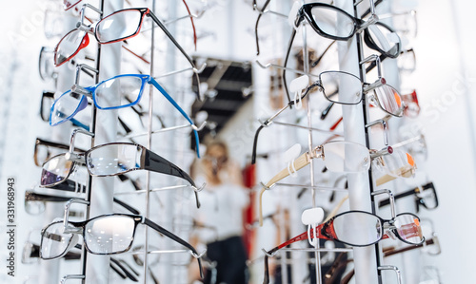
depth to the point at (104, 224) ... 814 mm
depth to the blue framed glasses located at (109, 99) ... 851 mm
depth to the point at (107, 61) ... 896 mm
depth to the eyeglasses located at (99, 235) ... 811 mm
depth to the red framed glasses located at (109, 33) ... 849 mm
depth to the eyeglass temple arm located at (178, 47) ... 915 mm
